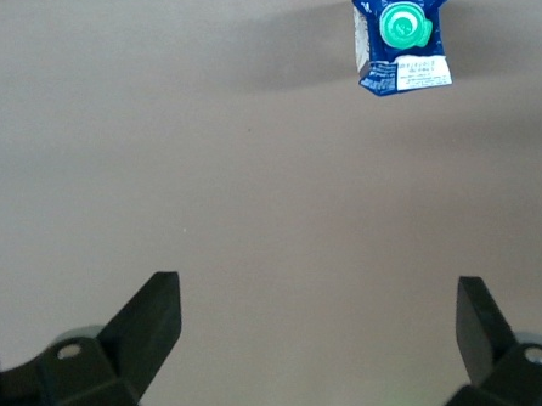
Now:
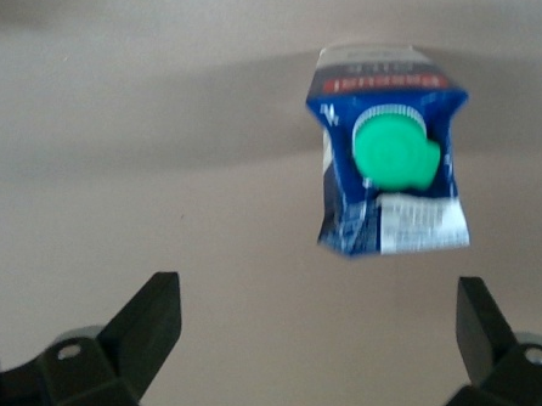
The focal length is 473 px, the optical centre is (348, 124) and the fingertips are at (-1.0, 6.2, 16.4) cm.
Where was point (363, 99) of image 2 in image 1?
out of view
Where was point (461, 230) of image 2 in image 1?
[446, 74]
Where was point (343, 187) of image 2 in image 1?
[374, 52]
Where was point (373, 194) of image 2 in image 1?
[392, 55]
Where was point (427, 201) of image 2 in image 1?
[425, 58]
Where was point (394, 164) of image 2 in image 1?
[405, 35]
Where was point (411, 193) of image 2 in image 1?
[415, 54]
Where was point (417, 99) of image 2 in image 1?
out of view
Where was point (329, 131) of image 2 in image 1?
[366, 18]
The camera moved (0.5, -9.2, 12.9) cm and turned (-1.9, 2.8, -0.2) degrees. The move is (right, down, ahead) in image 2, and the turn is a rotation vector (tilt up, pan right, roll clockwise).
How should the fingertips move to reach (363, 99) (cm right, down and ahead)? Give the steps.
In image 1: out of view, so can't triangulate
Estimated depth ≈ 20.8 cm
Right of the camera = (x - centre x) * depth / focal length = (363 - 348) * 20.8 / 473 = 0.7 cm
Down from the camera = (y - centre y) * depth / focal length = (99 - 124) * 20.8 / 473 = -1.1 cm
Offset = (right, down, depth) - fingertips = (0.7, -1.1, 20.8) - (-1.0, 6.2, 16.4) = (1.7, -7.3, 4.4) cm
Would the fingertips close on that exact spot? no
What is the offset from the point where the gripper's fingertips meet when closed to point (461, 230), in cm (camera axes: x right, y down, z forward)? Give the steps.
In image 1: (446, 74)
Lens distortion: small
Without the rotation = (446, 74) rotated by (1.9, -2.8, 0.2) degrees = (423, 59)
Shift in y = 59 - 230 = -171 px
Pixels from centre = 59 - 124 = -65 px
Depth = (focal length * move down - pixels from centre * move ahead) / shift = (473 * (-9.2) - (-65) * 12.9) / (-171) = (-4351.6 - (-838.5)) / (-171) = -3513.1 / (-171) = 20.5 cm
Right of the camera = (x - centre x) * depth / focal length = (461 - 348) * 20.5 / 473 = 4.9 cm
Down from the camera = (y - centre y) * depth / focal length = (230 - 124) * 20.5 / 473 = 4.6 cm
Offset = (right, down, depth) - fingertips = (4.9, 4.6, 20.5) - (-1.0, 6.2, 16.4) = (5.9, -1.6, 4.1) cm
Would the fingertips close on that exact spot? no
